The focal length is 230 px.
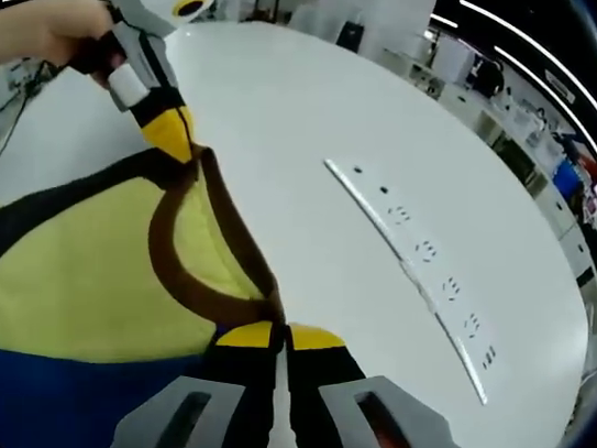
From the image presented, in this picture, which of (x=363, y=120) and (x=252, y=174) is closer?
(x=252, y=174)

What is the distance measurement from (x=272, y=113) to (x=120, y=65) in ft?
0.662

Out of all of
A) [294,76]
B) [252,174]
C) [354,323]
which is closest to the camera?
[354,323]

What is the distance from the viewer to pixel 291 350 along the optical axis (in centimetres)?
8.2

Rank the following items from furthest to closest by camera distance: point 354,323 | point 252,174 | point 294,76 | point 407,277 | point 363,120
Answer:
point 294,76 → point 363,120 → point 252,174 → point 407,277 → point 354,323

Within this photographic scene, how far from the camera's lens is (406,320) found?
5.71 inches

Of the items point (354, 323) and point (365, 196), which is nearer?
point (354, 323)

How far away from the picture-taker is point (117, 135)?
20.0 cm

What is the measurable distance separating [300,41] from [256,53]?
1.341 feet

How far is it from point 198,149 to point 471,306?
0.278 meters

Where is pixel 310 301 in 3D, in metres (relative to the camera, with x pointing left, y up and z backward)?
(-0.008, -0.049, -0.143)

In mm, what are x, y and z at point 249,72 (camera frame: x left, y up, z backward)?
(90, 292, -372)

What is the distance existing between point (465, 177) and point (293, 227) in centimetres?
31.4

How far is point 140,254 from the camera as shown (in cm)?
12.7

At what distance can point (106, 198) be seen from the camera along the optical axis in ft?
0.470

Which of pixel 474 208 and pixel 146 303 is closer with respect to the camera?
pixel 146 303

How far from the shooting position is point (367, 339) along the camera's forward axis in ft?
0.436

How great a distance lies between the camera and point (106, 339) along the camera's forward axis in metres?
0.087

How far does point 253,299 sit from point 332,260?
2.48 inches

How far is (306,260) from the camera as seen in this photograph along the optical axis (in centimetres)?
16.0

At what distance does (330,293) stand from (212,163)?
0.435 feet

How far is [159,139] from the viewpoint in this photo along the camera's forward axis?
0.472ft

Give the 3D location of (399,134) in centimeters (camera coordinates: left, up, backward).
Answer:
(-16.0, 13.7, -32.2)
